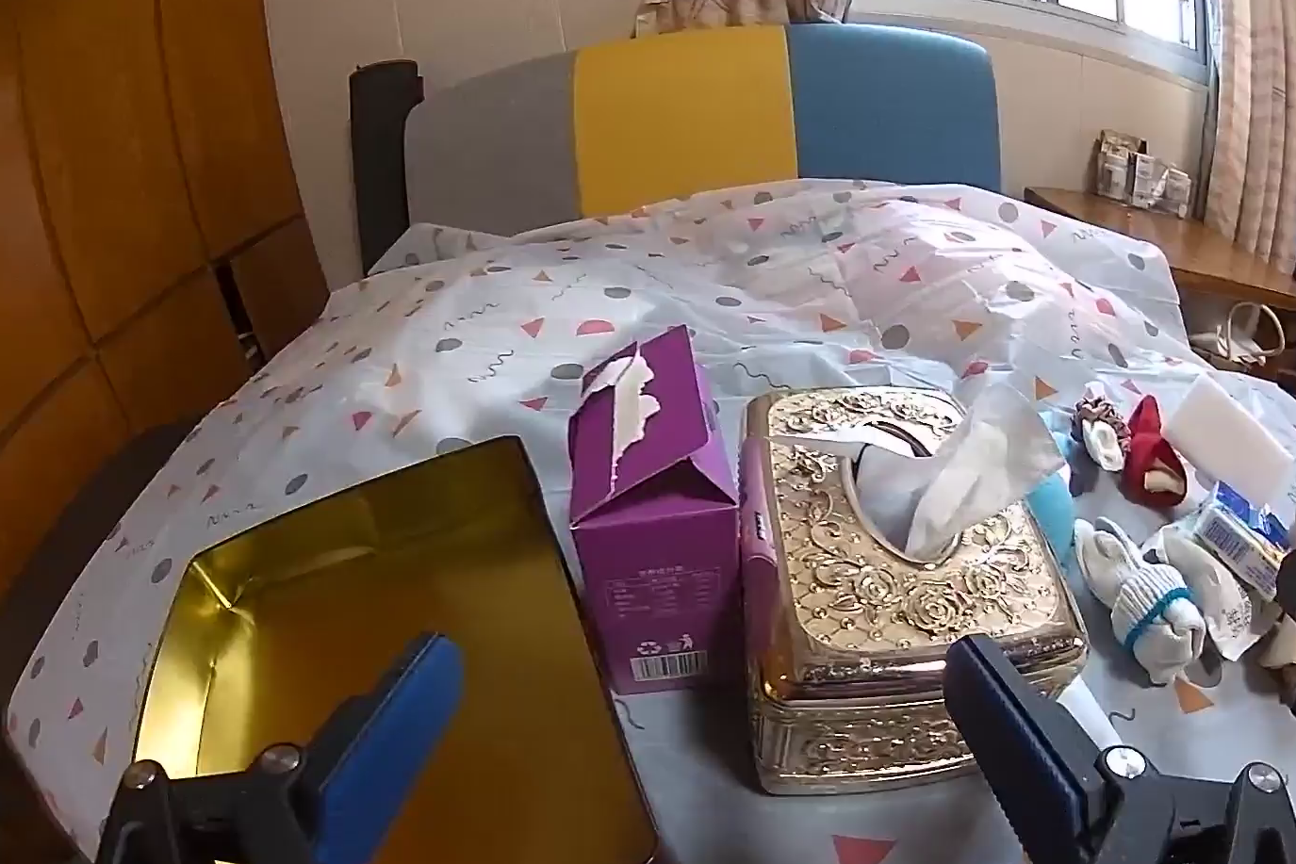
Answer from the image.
**Question:** Need to know how long the purple tissue carton near (x=652, y=523) is before moving on. (Unit: mm)
**Answer:** 158 millimetres

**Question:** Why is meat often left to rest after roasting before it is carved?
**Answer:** Resting helps the meat keep more of its juices when it is cut.

**Question:** What's the actual width across the purple tissue carton near (x=652, y=523) (mm)?
**Answer:** 59 millimetres

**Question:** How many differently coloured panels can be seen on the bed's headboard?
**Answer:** Three

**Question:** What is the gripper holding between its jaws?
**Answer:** Nothing

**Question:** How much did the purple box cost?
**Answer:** Can't tell from the photo

**Question:** Is the purple tissue carton near (x=652, y=523) nearer the camera than the empty gold tin near (x=344, y=607), or is it the reverse?
**Answer:** the purple tissue carton

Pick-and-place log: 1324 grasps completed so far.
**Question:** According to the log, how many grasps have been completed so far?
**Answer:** The log says 1324 grasps have been completed.

